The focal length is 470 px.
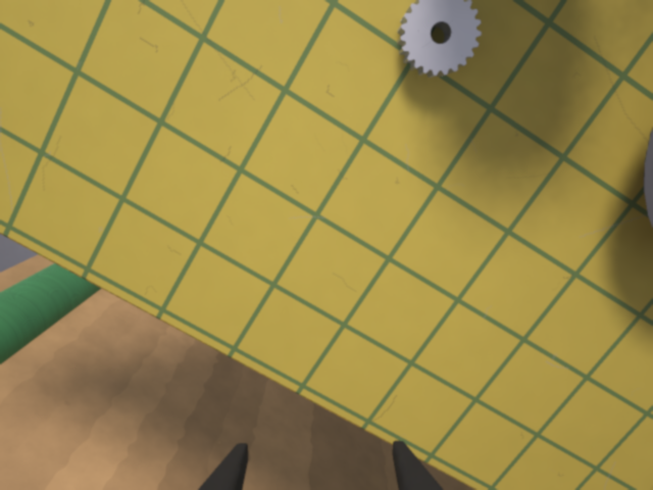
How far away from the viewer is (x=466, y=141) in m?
0.236

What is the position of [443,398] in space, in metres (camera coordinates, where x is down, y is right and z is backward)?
(0.090, 0.068, -0.275)

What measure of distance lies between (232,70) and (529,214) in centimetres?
16.8

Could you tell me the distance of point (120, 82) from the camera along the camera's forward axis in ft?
0.755

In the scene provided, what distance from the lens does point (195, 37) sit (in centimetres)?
22.4

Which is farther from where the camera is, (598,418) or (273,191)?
(598,418)

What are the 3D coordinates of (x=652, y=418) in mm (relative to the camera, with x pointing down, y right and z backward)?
(102, 192, -277)

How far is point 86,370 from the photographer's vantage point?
63.3cm

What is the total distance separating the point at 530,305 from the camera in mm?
259

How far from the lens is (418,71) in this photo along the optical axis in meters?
0.226

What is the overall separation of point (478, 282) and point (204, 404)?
563 mm

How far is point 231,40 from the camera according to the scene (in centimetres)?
22.5

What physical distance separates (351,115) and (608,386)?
21.3cm

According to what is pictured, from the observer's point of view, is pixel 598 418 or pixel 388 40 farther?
pixel 598 418

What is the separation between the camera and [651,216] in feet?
0.699

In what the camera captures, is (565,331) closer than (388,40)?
No

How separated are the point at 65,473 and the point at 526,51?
56.5cm
